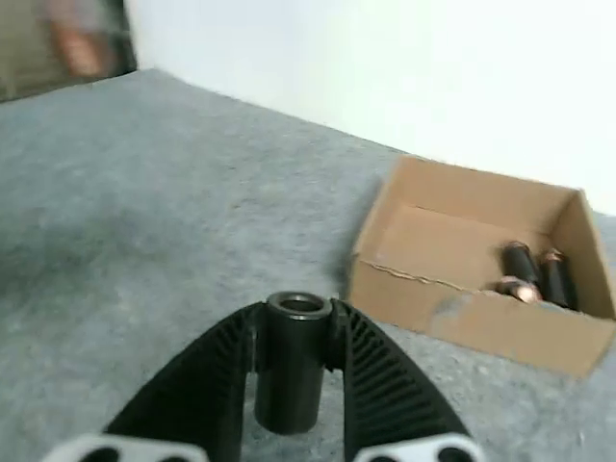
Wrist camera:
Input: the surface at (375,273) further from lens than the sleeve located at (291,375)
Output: yes
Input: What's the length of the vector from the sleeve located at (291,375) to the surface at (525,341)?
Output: 18.9 cm or so.
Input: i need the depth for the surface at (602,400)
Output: Its depth is about 24.6 cm.
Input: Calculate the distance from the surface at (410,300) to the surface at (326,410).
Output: That's roughly 8.1 cm.
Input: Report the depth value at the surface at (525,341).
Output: It's about 25.4 cm away.
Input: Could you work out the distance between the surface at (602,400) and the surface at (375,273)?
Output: 14.6 cm or so.
